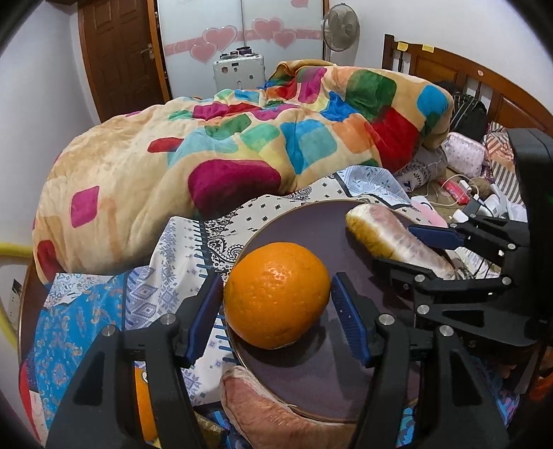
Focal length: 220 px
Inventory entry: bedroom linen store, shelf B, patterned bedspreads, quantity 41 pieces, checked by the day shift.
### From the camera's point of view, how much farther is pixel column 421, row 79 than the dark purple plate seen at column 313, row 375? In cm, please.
26.6 cm

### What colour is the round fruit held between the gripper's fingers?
Orange

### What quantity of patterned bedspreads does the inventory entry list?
41 pieces

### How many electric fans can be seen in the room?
There is one electric fan.

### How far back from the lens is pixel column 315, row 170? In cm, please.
41.2 cm

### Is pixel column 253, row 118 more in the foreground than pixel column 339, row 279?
no

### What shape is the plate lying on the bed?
Round

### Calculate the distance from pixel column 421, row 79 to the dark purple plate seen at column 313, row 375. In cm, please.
66.2 cm

